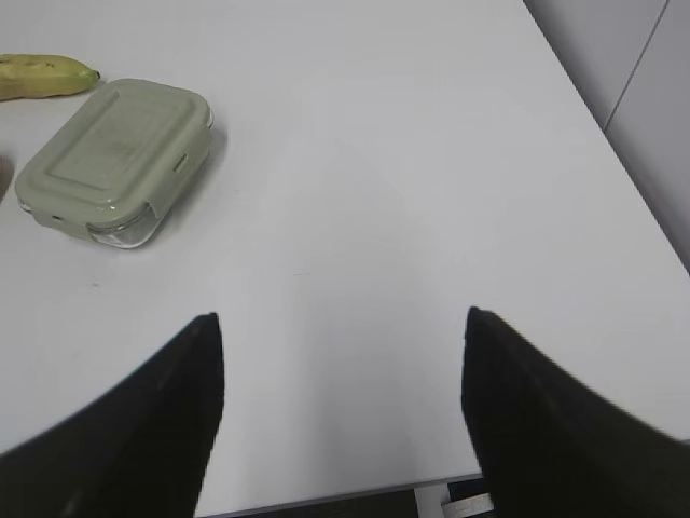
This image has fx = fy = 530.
Of the two, the spot at pixel [424, 408] and the spot at pixel [371, 92], the one nearest the camera is the spot at pixel [424, 408].
The camera is separated from the spot at pixel [452, 322] by 37.1cm.
From the lens, the spot at pixel [47, 404] is about 33.8cm away.
In the real scene, the spot at pixel [371, 92] and the spot at pixel [506, 185] are separated by 16.1cm, point to point.
In the real scene, the spot at pixel [452, 322] and the spot at pixel [592, 328] are separated by 9.6cm, point to point.
The distance from the camera to the spot at pixel [592, 328] is 36.9cm.
Taking depth into account, the spot at pixel [430, 431] and the spot at pixel [424, 408] are 1.4cm apart.
The camera is separated from the spot at pixel [506, 185] by 44.3cm.
